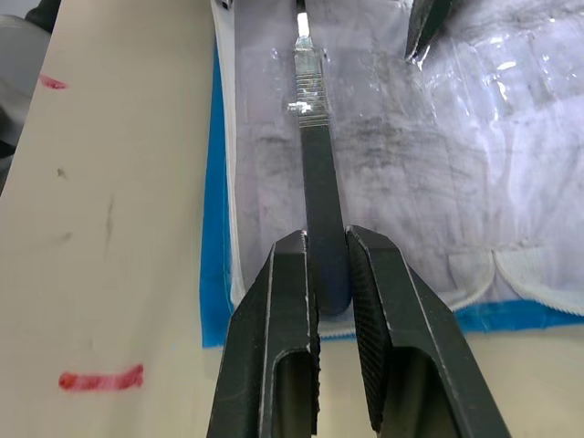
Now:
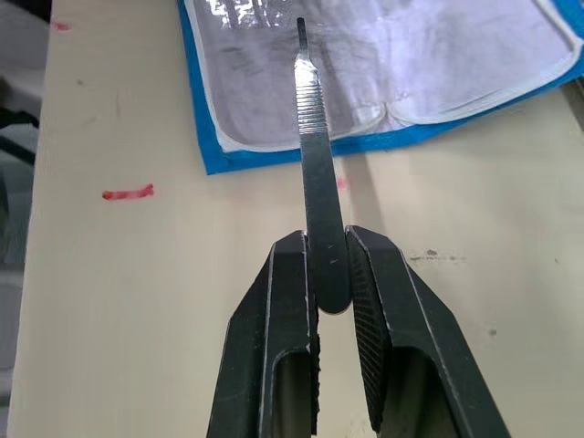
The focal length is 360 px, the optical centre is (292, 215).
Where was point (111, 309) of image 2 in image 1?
out of view
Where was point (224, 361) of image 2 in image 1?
on the gripper
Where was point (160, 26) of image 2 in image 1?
[181, 92]
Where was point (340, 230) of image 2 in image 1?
on the gripper
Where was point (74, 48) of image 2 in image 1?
[62, 113]
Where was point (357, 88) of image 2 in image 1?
[452, 223]
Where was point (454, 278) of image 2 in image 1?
out of view
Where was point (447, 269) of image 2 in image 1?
out of view
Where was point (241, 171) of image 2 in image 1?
hidden
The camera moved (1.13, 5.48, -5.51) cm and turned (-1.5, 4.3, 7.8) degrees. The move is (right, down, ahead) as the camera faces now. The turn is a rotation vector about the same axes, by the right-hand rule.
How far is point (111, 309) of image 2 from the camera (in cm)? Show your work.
Match in image 1: out of view, so can't triangulate
Depth ≈ 14.2 cm
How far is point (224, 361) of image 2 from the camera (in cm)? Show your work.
Match in image 1: it moves with the camera, so can't triangulate
Depth ≈ 6.0 cm
